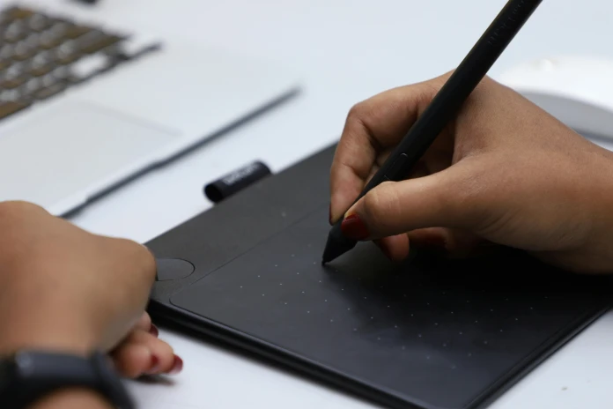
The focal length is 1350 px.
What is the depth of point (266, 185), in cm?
66.7
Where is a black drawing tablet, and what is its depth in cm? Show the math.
Location: (371, 302)
Edges: (149, 246), (568, 338)
Apparent size = √((568 − 149)² + (338 − 246)²) = 429 px
True size ≈ 18.0 cm
Depth = focal length × true size / apparent size = 1350 × 18.0 / 429 = 56.6 cm
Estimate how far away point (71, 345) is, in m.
0.494
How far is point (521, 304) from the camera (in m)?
0.566
